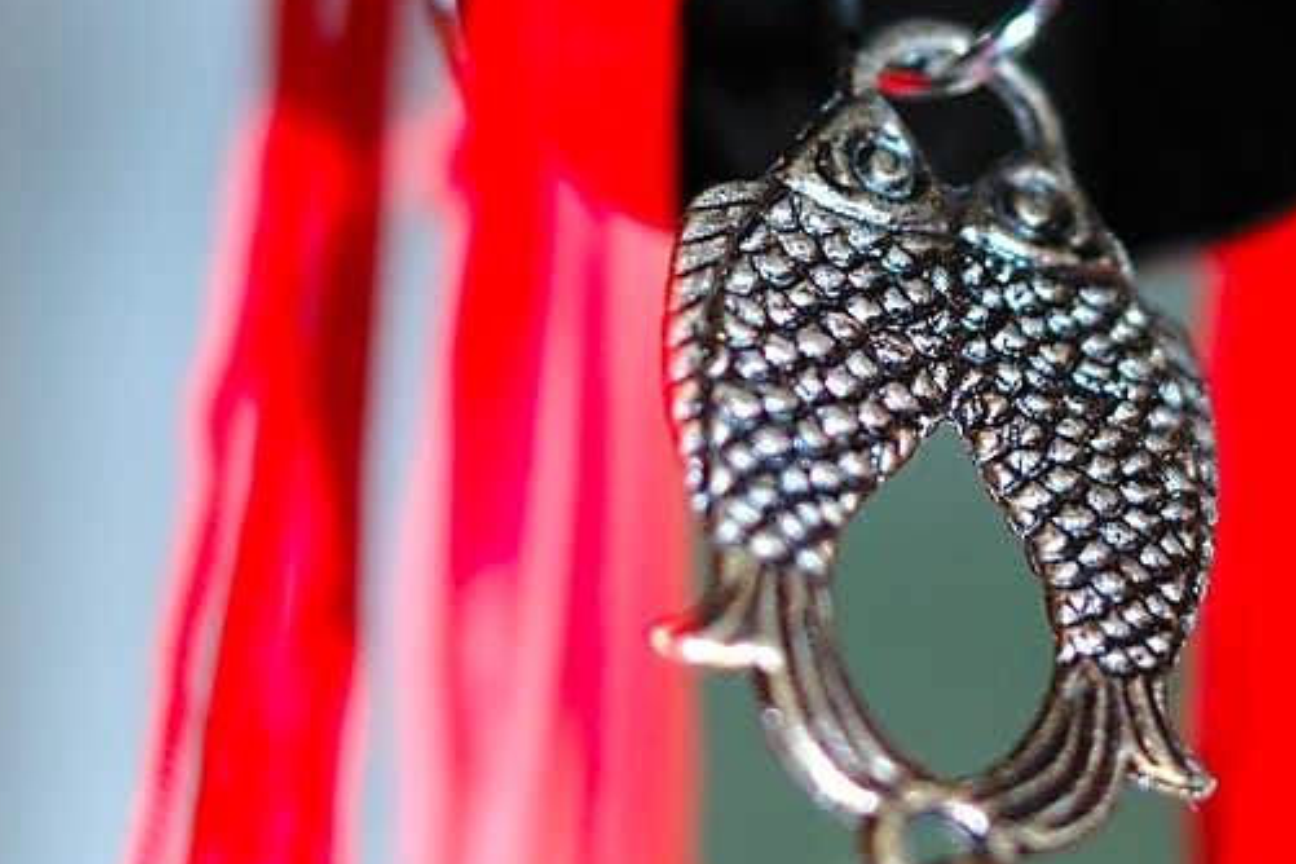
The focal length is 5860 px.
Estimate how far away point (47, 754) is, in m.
0.352
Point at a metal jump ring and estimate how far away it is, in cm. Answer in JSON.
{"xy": [992, 32], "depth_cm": 25.9}
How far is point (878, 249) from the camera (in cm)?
24.1
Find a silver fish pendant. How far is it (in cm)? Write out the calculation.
Pixel: (898, 366)
Opposite edges: (834, 104), (1064, 839)
Size in pixels = sqrt((1064 - 834)^2 + (839 - 104)^2) = 770 px
Actual size ≈ 3.1 cm
Distance = focal length * actual size / size in pixels = 5860 * 3.1 / 770 = 23.6 cm
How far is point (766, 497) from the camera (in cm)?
23.4
